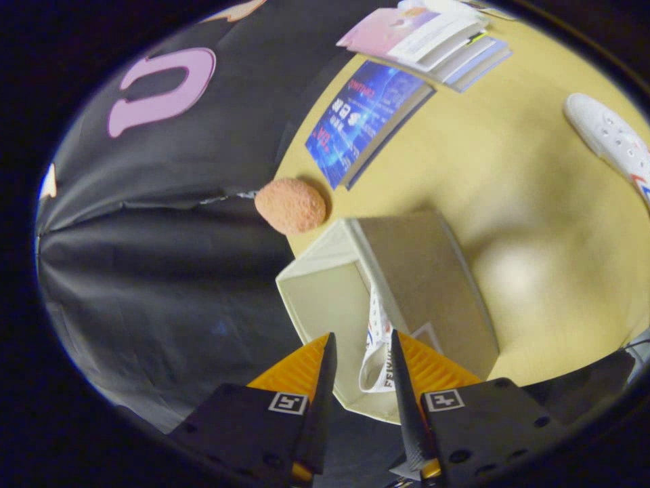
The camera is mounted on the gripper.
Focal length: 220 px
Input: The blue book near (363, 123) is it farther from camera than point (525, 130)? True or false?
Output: true
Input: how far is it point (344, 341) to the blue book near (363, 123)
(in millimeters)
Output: 418
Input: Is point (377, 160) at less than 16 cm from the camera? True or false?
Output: false
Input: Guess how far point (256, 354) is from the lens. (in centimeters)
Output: 56.0
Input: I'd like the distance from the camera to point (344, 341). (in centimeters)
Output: 32.7
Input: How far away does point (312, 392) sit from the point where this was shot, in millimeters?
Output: 74
